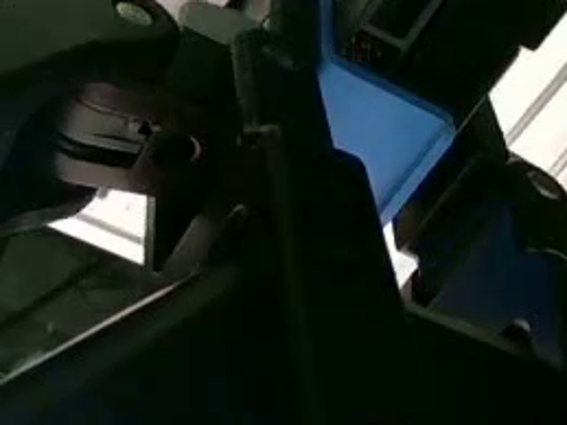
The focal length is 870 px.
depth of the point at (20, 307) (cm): 172
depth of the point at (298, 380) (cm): 7
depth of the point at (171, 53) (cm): 11
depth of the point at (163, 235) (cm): 11
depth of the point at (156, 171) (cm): 11
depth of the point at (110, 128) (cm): 11
